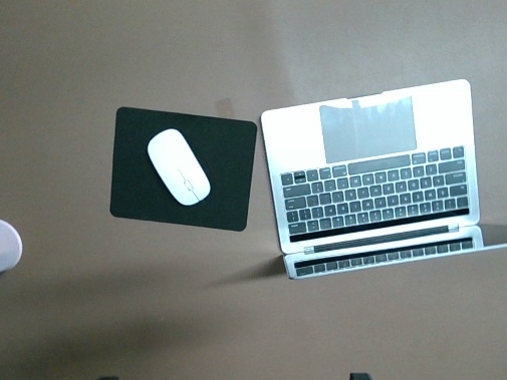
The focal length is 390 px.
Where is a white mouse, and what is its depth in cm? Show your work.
Position in the image: (176, 164)
Endpoints: (158, 133), (198, 202)
Size in pixels = sqrt((198 - 158)^2 + (202 - 133)^2) = 80 px
Actual size ≈ 11.2 cm
Depth = focal length * actual size / size in pixels = 390 * 11.2 / 80 = 54.6 cm
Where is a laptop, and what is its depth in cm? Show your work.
Position in the image: (372, 172)
Endpoints: (273, 196), (475, 163)
Size in pixels = sqrt((475 - 273)^2 + (196 - 163)^2) = 205 px
Actual size ≈ 30.0 cm
Depth = focal length * actual size / size in pixels = 390 * 30.0 / 205 = 57.1 cm
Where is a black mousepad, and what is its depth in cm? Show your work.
Position in the image: (221, 142)
Endpoints: (113, 161), (251, 176)
Size in pixels = sqrt((251 - 113)^2 + (176 - 161)^2) = 139 px
Actual size ≈ 20.5 cm
Depth = focal length * actual size / size in pixels = 390 * 20.5 / 139 = 57.5 cm
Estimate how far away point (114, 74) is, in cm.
55.8
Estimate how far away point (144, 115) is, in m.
0.57
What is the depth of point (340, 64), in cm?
55.5
